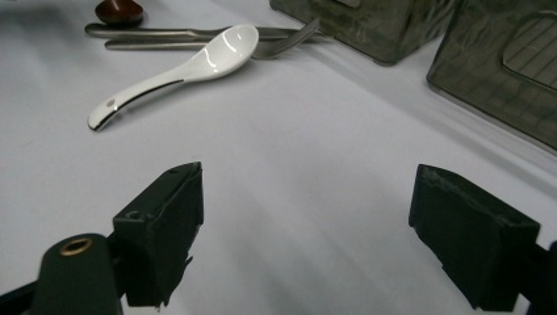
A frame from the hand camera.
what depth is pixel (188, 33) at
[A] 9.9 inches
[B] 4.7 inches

[A]

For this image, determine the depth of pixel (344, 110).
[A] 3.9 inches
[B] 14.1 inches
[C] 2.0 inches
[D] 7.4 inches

[D]

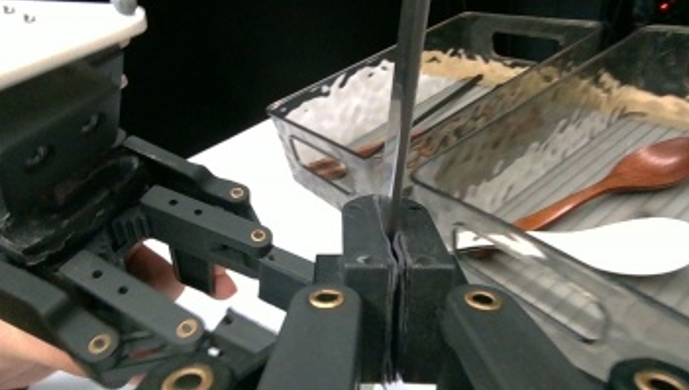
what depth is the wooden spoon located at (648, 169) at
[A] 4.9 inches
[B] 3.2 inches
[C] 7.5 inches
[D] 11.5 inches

[D]

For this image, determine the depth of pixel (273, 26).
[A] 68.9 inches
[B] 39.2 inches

[B]

